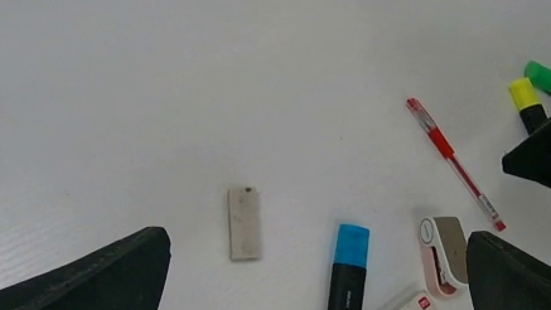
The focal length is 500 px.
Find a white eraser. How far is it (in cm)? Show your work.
Position in the image: (243, 199)
Edge pixels: (243, 187), (246, 259)
Apparent size = √((246 − 243)² + (259 − 187)²) = 72 px
True size ≈ 5.3 cm
Distance = focal length × true size / apparent size = 500 × 5.3 / 72 = 36.8 cm
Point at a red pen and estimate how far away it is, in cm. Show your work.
Position in the image: (415, 106)
Edge pixels: (409, 98), (503, 229)
Apparent size = √((503 − 409)² + (229 − 98)²) = 161 px
True size ≈ 15.0 cm
Distance = focal length × true size / apparent size = 500 × 15.0 / 161 = 46.6 cm
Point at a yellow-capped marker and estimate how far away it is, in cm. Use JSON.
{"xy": [523, 96], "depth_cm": 51.3}
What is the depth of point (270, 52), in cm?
42.8
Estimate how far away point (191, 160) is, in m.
0.370
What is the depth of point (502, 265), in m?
0.118
